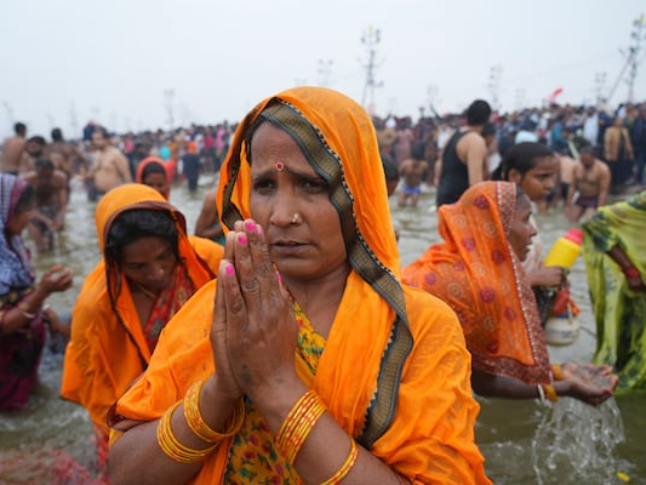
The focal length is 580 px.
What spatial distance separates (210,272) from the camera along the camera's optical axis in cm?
313

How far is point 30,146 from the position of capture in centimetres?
1166

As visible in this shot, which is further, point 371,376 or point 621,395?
point 621,395

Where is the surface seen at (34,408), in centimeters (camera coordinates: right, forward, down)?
(-243, 482, 139)

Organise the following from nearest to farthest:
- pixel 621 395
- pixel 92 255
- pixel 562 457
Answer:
pixel 562 457 → pixel 621 395 → pixel 92 255

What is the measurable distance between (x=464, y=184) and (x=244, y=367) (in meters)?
5.49

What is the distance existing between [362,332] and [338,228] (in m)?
0.27

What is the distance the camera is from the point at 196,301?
165 centimetres

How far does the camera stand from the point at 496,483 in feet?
11.9

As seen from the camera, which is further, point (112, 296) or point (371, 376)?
point (112, 296)

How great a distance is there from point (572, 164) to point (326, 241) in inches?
493

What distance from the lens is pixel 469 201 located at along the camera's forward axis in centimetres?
304

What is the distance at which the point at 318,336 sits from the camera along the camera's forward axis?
4.89 feet

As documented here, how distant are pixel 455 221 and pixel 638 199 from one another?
89.2 inches

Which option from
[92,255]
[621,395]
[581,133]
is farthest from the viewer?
[581,133]

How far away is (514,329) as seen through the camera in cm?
289

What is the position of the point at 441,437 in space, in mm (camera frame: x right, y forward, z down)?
(277, 1350, 454)

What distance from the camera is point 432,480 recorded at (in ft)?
4.35

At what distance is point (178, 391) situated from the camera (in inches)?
59.1

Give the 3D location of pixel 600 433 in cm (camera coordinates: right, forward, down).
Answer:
(196, 410, 135)

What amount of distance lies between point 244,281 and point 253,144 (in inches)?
17.7

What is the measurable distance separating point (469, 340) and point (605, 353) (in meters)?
2.51

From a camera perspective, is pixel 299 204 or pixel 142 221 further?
pixel 142 221
